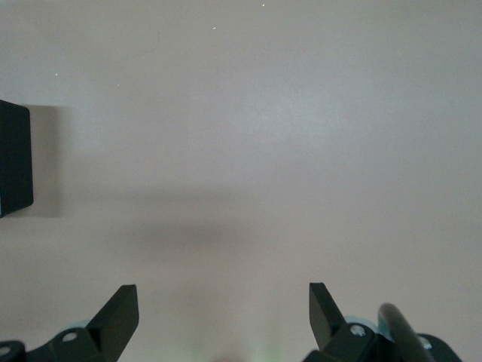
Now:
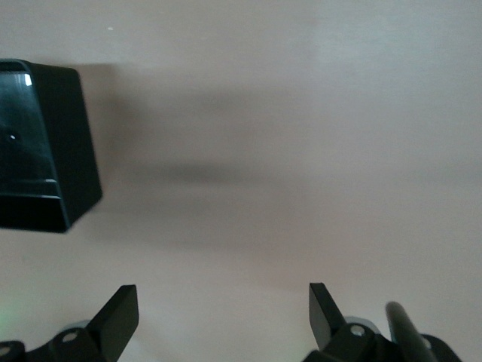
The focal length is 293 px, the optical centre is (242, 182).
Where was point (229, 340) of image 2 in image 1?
hidden
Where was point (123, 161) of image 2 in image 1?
[54, 175]
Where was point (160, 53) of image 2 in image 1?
[90, 101]
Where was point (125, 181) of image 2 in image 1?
[54, 191]
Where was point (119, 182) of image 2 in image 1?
[49, 192]
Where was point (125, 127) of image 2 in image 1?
[59, 149]
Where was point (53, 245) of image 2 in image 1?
out of view
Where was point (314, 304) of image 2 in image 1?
on the gripper
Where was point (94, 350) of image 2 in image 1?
on the gripper
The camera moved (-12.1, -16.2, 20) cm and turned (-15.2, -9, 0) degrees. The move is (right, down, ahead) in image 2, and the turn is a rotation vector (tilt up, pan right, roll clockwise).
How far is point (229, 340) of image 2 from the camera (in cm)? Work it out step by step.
Match in image 1: hidden, so can't triangulate
Depth by eye ~ 60.3 cm
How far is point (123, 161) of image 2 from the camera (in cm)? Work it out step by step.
Match in image 1: (54, 175)
Lens distortion: small
Without the rotation = (54, 175) rotated by (15.2, 9, 0) degrees = (108, 99)
Shift in y = 99 - 161 = -62 px
Pixels from centre = 99 - 182 = -83 px
Depth = (focal length * move down - pixels from centre * move ahead) / shift = (293 * (-16.2) - (-83) * 20) / (-62) = (-4746.6 - (-1660)) / (-62) = -3086.6 / (-62) = 49.8 cm
